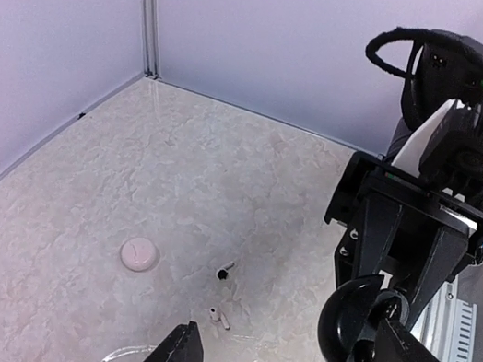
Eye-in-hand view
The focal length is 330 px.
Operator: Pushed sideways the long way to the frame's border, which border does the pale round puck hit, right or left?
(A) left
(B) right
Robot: (B)
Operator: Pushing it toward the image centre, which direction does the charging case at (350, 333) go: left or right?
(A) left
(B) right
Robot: (A)
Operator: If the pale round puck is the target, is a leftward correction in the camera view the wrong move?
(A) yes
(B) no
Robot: (B)
